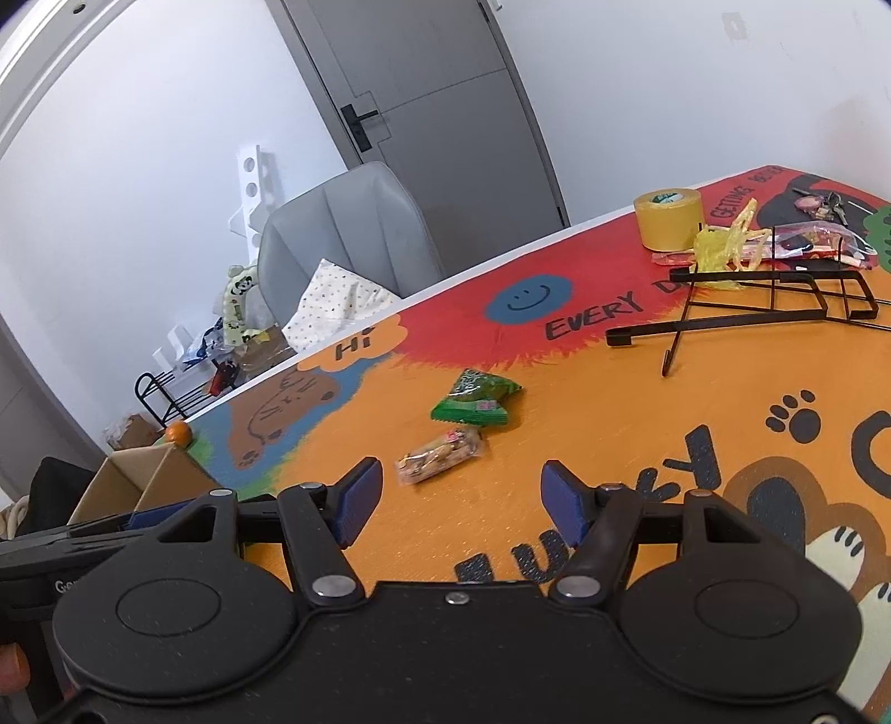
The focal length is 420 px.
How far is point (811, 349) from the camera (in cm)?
22.8
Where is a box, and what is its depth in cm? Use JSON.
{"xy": [143, 471], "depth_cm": 30.9}
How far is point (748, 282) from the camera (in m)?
0.310
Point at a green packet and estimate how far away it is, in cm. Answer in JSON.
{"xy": [471, 403], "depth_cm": 29.4}
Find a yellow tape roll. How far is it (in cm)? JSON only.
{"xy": [669, 214], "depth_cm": 37.2}
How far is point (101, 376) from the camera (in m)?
1.899
